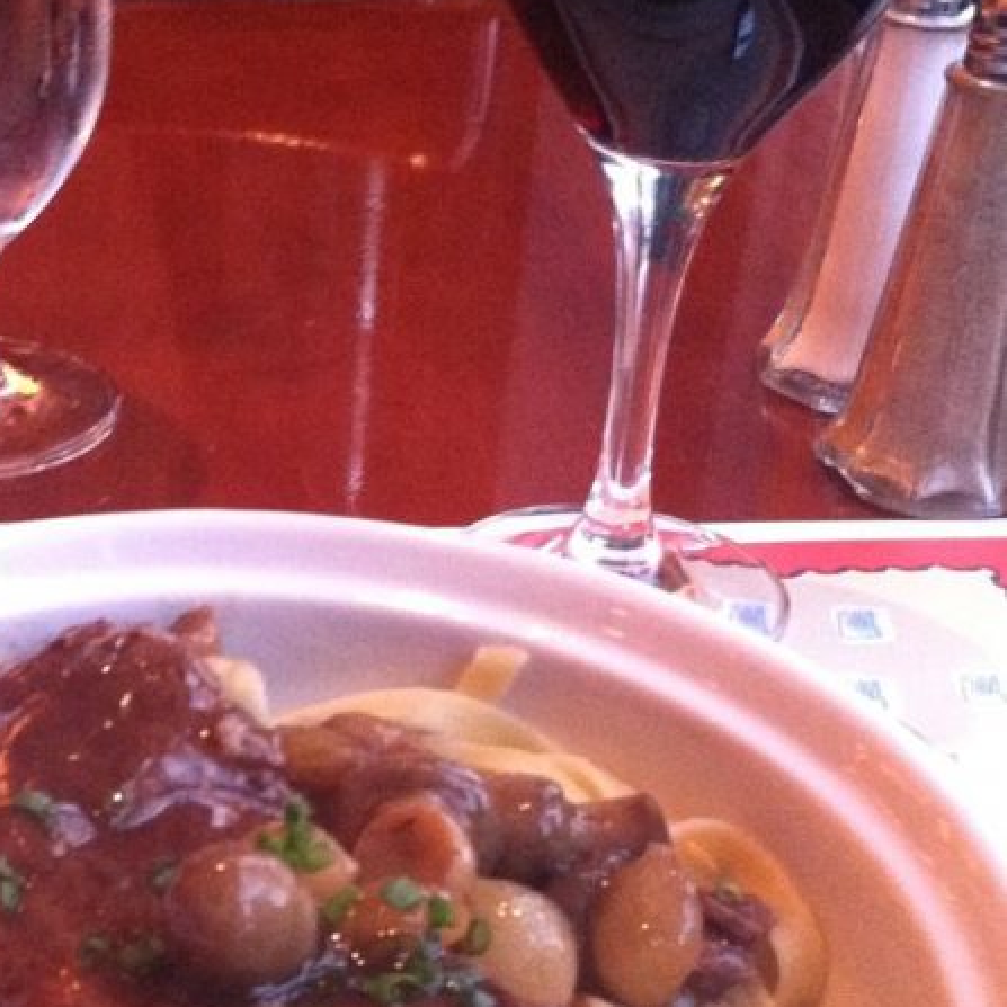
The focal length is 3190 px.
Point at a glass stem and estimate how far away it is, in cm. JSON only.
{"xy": [638, 350], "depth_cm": 54.8}
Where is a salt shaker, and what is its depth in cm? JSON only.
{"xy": [877, 174], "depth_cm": 60.7}
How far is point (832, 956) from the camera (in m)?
0.451
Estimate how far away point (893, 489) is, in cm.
58.4
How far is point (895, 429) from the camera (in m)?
0.583
